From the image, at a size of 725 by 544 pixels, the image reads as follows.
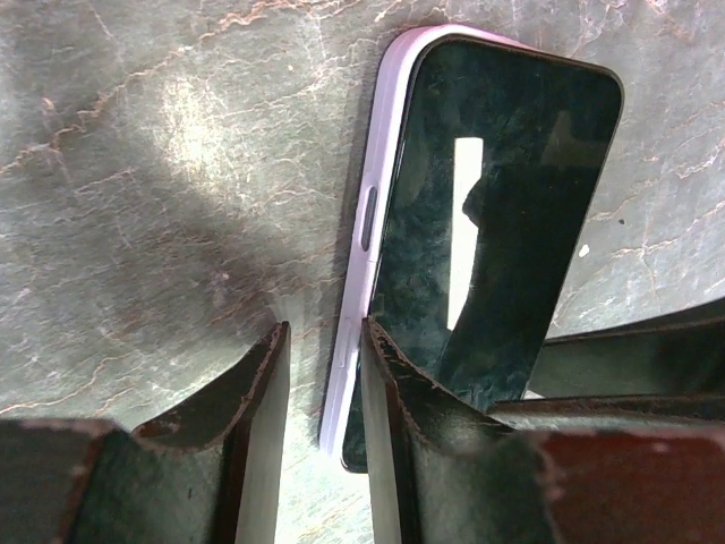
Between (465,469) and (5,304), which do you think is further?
(5,304)

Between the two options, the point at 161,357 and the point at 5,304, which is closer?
the point at 5,304

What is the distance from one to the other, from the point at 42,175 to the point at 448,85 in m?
0.103

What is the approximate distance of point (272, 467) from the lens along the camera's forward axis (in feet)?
0.318

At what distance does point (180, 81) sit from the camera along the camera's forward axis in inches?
4.22

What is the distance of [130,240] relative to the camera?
114 millimetres

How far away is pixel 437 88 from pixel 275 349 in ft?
0.269

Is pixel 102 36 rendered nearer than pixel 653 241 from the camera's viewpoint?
Yes

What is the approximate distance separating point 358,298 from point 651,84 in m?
0.163

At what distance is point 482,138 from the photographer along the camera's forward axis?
15.0cm

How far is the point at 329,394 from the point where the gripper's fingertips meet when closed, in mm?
29

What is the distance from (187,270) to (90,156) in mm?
36

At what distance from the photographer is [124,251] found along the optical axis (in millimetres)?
114

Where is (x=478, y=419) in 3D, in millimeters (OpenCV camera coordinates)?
(18, 24, 80)

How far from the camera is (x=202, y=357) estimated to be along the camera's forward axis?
0.138 m

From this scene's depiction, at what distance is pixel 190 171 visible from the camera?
11.6 centimetres

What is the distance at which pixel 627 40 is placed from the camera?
19.2 cm

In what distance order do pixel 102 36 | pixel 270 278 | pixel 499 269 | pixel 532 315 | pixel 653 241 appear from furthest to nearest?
pixel 653 241 → pixel 532 315 → pixel 499 269 → pixel 270 278 → pixel 102 36

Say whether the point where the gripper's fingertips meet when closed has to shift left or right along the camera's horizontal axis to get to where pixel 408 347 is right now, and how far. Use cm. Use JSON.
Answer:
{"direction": "right", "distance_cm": 2.7}

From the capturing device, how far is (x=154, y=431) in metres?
0.070

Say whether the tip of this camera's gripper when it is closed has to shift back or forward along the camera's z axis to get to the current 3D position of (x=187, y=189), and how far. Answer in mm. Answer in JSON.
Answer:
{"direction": "back", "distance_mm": 32}

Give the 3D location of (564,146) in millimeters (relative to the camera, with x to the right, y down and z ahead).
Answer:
(69, -43, 172)

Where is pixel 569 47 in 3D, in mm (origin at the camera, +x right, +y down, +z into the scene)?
(72, -79, 175)

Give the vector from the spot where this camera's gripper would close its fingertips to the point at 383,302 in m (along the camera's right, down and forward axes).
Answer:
(0.018, -0.010, 0.005)

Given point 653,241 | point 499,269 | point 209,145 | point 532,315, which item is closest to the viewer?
point 209,145

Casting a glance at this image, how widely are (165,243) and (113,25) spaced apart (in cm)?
4.9
